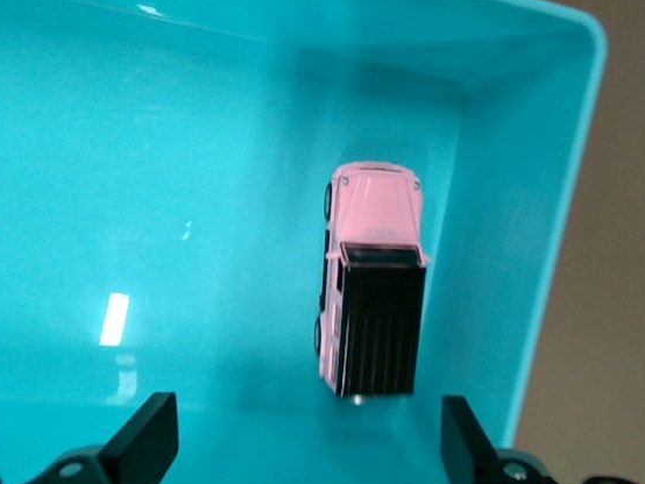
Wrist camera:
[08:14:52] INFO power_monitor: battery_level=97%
whether the bin floor located at (143, 193) is farther from the viewer than the surface at (527, 147)
Return a boolean.
true
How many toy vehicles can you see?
You can see one toy vehicle.
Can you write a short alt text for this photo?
A pink toy car with a black roof sits in a turquoise plastic bin, seen from above.
What is the depth separation between the surface at (530, 52) and the surface at (226, 142), the farther of the two, in cm? Tell me briefly.
By about 5.1 centimeters.
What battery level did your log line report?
97%
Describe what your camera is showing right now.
The view looks down into a shiny blue-green bin holding a small pink and black toy vehicle, with two dark gripper fingers at the bottom edge and a brown surface outside the bin.
How far into the scene is the jeep located at (370, 280), counting from the camera, in cm? Answer in a sentence.
The jeep located at (370, 280) sits about 23.4 centimeters away.
